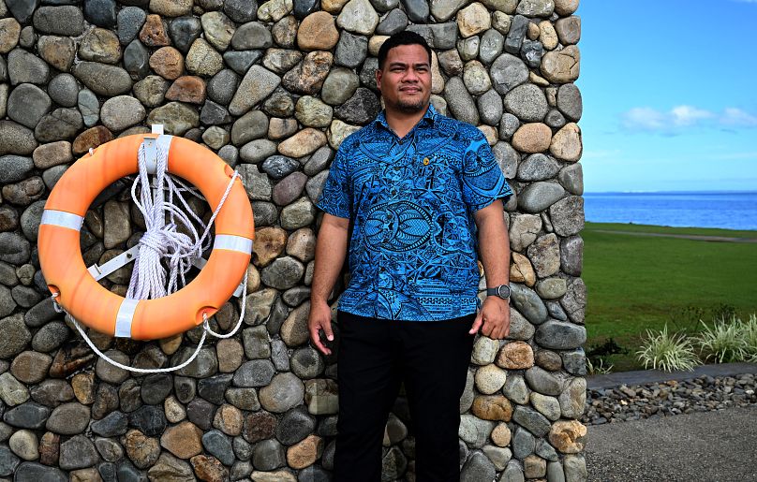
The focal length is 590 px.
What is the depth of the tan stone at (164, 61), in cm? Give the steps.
Opposite edges: (149, 63), (184, 63)
Real span ≈ 13.1 cm
Span in pixels = 184 − 149 = 35 px
Depth = focal length × real span ÷ span in pixels = 590 × 13.1 ÷ 35 = 220.8 cm
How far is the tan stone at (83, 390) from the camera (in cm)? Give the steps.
Opposite edges: (83, 372), (83, 404)
Real span ≈ 12.5 cm
Span in pixels = 404 − 372 = 32 px
Depth = focal length × real span ÷ span in pixels = 590 × 12.5 ÷ 32 = 230.5 cm
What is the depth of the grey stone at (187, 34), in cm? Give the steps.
Opposite edges: (185, 16), (185, 53)
Real span ≈ 14.0 cm
Span in pixels = 53 − 16 = 37 px
Depth = focal length × real span ÷ span in pixels = 590 × 14.0 ÷ 37 = 223.2 cm
